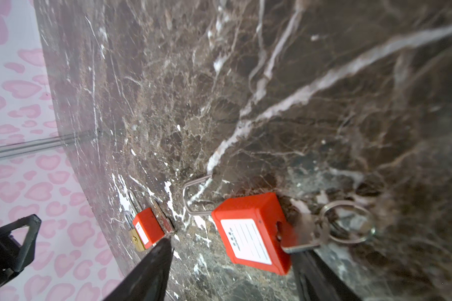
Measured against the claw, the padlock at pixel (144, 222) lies left.
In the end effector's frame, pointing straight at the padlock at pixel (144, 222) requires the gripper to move down.
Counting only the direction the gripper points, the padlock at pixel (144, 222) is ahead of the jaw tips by 11 centimetres.
